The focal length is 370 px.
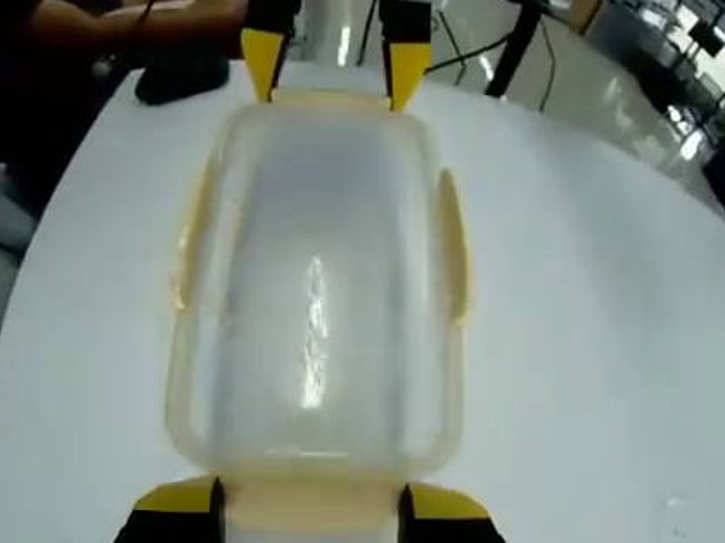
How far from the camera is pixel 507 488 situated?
0.194 meters

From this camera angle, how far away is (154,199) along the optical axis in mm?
248

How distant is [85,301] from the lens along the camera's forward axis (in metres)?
0.200

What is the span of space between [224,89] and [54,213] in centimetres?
20.5

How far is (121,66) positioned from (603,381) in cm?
73.8

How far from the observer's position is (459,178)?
0.309m

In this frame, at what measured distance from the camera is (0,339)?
0.171 metres

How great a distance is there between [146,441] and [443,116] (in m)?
0.381

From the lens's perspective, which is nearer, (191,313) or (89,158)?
(191,313)

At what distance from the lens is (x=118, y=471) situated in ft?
0.512

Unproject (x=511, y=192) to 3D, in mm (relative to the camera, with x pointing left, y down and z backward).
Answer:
(-138, -75, -315)

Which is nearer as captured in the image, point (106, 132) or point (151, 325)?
point (151, 325)

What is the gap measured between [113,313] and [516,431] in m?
0.281

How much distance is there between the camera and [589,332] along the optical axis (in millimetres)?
262

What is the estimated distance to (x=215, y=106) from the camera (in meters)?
0.309

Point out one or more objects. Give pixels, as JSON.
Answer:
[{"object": "container", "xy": [314, 308]}]

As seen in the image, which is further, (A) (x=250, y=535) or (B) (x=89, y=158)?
(B) (x=89, y=158)

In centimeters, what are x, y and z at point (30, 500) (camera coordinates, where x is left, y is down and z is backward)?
(21.2, 14.3, -12.7)
